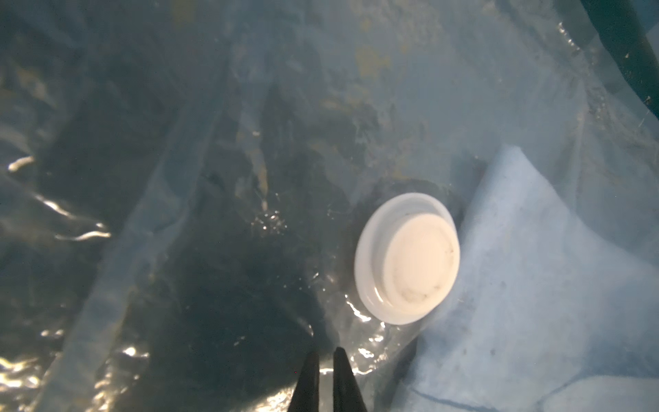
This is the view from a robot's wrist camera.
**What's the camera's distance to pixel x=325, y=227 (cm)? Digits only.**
9.1

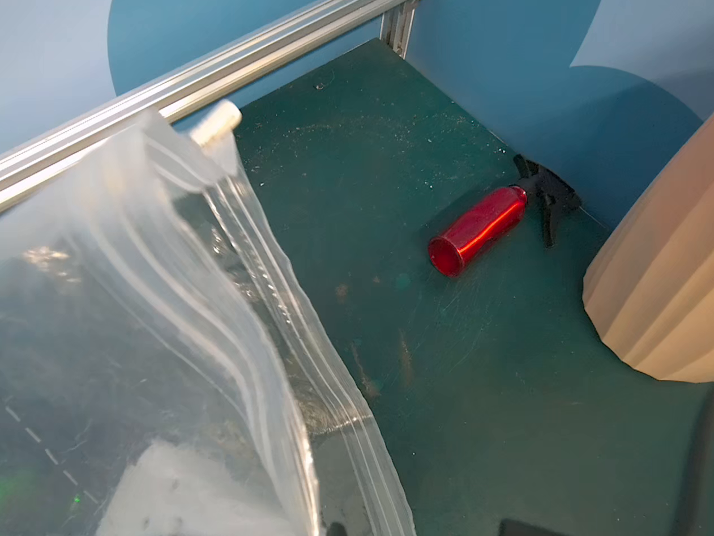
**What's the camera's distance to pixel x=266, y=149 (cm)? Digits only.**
47.2

